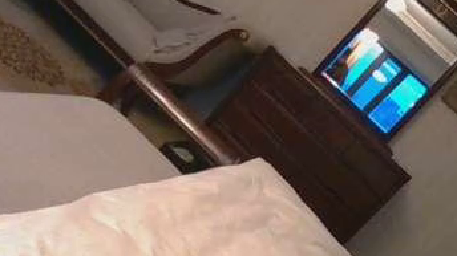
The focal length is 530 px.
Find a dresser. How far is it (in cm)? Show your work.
Location: (283, 120)
Opposite edges: (241, 85), (381, 207)
Apparent size = sqrt((381 - 241)^2 + (207 - 85)^2) = 186 px
Real size ≈ 111.0 cm
Depth = focal length * real size / apparent size = 530 * 111.0 / 186 = 316.3 cm
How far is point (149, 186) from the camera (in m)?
1.059
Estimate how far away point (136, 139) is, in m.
1.598
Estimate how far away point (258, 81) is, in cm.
313.5
